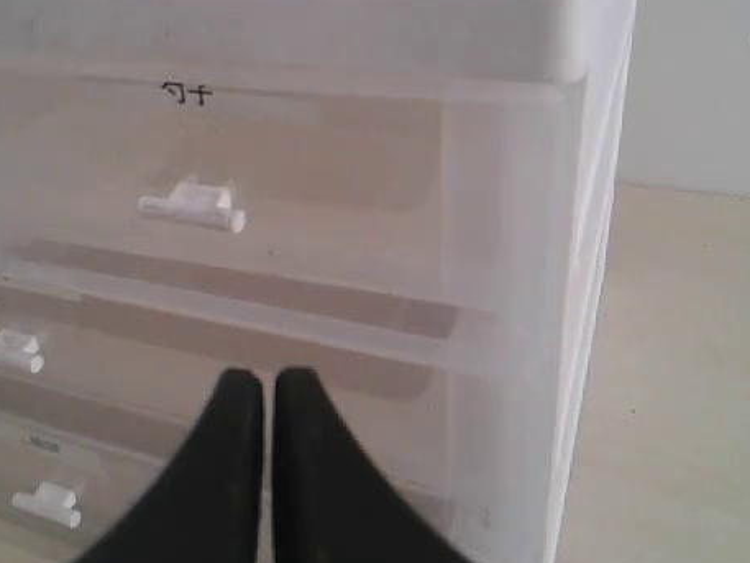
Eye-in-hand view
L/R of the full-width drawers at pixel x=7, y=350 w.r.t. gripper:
left
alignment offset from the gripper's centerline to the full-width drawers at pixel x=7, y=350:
left: 145 mm, down: 156 mm
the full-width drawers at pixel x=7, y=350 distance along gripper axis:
292 mm
